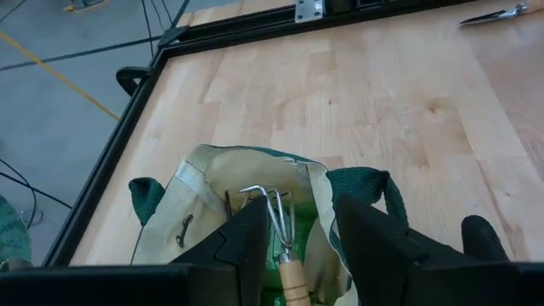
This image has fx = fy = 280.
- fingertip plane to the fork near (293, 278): 4.9 centimeters
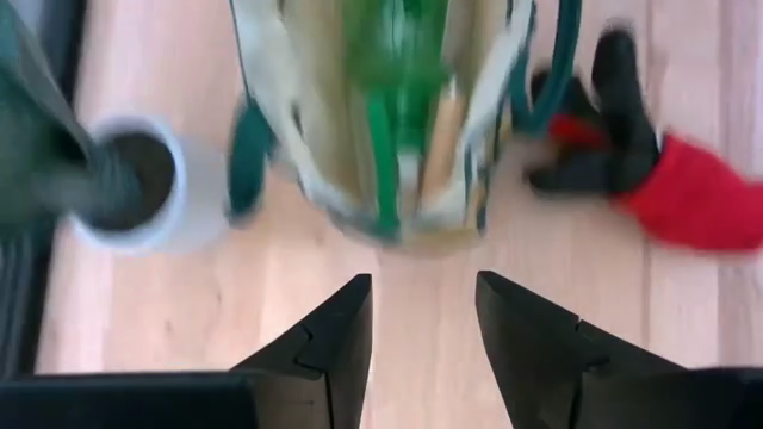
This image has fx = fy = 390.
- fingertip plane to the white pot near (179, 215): 14.6 centimeters
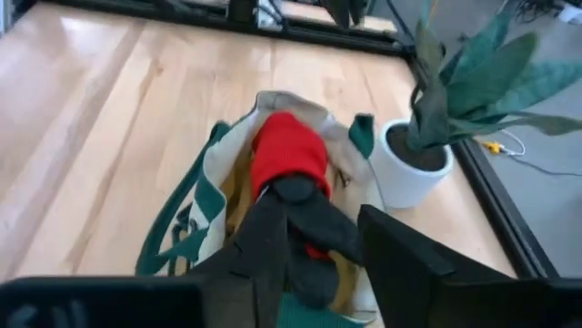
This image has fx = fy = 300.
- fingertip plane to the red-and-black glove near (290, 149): 11.7 centimeters
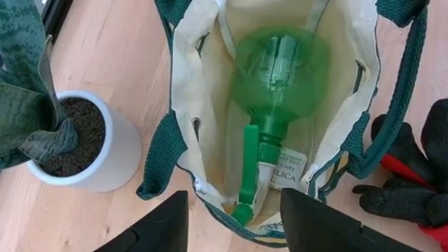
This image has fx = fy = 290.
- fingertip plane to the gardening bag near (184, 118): 8.4 centimeters
